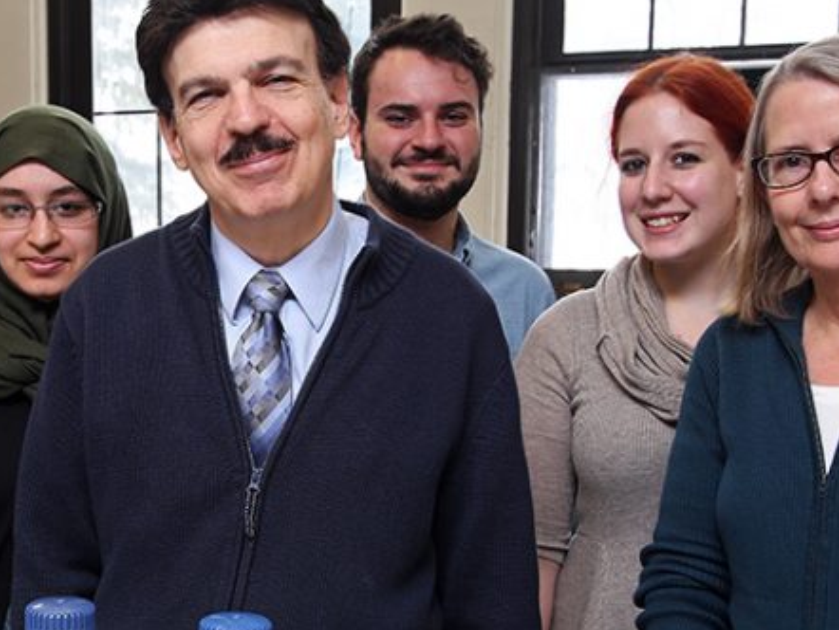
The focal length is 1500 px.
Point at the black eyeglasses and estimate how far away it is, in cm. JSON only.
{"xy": [834, 156], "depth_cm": 130.4}
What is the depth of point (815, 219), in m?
1.312
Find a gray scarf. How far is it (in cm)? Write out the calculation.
Pixel: (640, 338)
Opposite edges: (617, 266), (671, 424)
Span in pixels = sqrt((671 - 617)^2 + (424 - 266)^2) = 167 px
Actual span ≈ 17.4 cm
Distance = focal length * actual span / span in pixels = 1500 * 17.4 / 167 = 156.3 cm
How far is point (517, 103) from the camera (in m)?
3.185
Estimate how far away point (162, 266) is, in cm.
121.4
